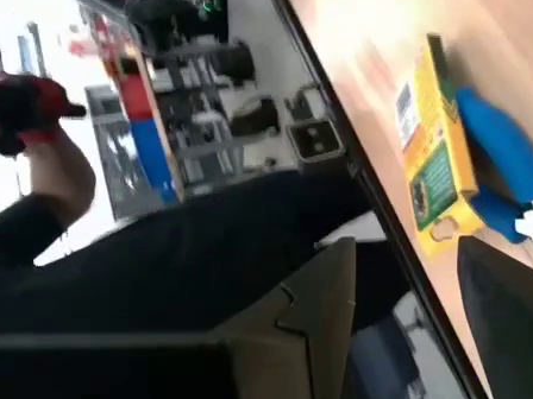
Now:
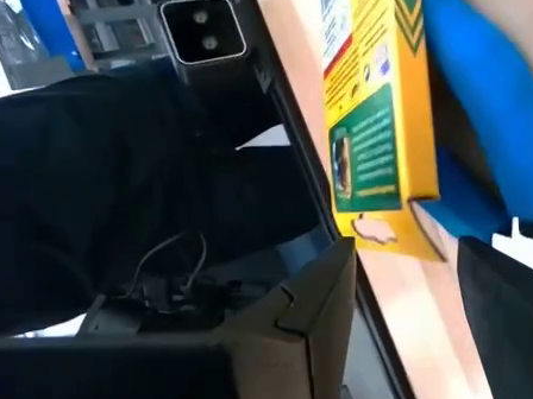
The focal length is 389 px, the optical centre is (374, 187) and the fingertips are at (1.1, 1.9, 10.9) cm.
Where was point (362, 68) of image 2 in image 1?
[427, 137]
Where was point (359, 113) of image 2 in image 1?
[428, 162]
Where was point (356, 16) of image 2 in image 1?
[421, 113]
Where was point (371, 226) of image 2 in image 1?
[443, 227]
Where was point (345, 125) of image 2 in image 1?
[420, 172]
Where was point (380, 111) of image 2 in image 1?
[439, 155]
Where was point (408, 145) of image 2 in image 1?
[457, 165]
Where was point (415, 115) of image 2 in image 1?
[459, 150]
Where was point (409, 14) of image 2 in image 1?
[450, 106]
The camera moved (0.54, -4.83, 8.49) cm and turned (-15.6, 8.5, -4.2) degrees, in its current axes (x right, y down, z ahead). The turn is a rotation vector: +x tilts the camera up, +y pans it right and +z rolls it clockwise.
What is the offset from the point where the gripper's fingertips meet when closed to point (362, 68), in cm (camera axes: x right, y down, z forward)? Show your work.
In image 1: (427, 137)
Lens distortion: small
Corrected for the turn = (427, 137) rotated by (15.6, -8.5, 4.2) degrees = (378, 26)
Disparity in y = 26 − 68 = -42 px
Pixels from centre = 26 − 187 = -161 px
Depth = (focal length × move down − pixels from centre × move ahead) / disparity = (389 × (-4.83) − (-161) × 8.49) / (-42) = (-1878.87 − (-1366.89)) / (-42) = -511.98 / (-42) = 12.2 cm
Right of the camera = (x − centre x) × depth / focal length = (362 − 374) × 12.2 / 389 = -0.4 cm
Down from the camera = (y − centre y) × depth / focal length = (68 − 187) × 12.2 / 389 = -3.7 cm
From the fingertips = (right, down, depth) − fingertips = (-0.4, -3.7, 12.2) − (1.1, 1.9, 10.9) = (-1.5, -5.6, 1.3) cm
Is that point where the fingertips would close? no
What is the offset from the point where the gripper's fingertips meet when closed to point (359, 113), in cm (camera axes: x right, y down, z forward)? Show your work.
In image 1: (428, 162)
Lens distortion: small
Corrected for the turn = (428, 162) rotated by (15.6, -8.5, 4.2) degrees = (377, 54)
Disparity in y = 54 − 113 = -59 px
Pixels from centre = 54 − 187 = -133 px
Depth = (focal length × move down − pixels from centre × move ahead) / disparity = (389 × (-4.83) − (-133) × 8.49) / (-59) = (-1878.87 − (-1129.17)) / (-59) = -749.7 / (-59) = 12.7 cm
Right of the camera = (x − centre x) × depth / focal length = (359 − 374) × 12.7 / 389 = -0.5 cm
Down from the camera = (y − centre y) × depth / focal length = (113 − 187) × 12.7 / 389 = -2.4 cm
From the fingertips = (right, down, depth) − fingertips = (-0.5, -2.4, 12.7) − (1.1, 1.9, 10.9) = (-1.6, -4.3, 1.8) cm
Is that point where the fingertips would close? no
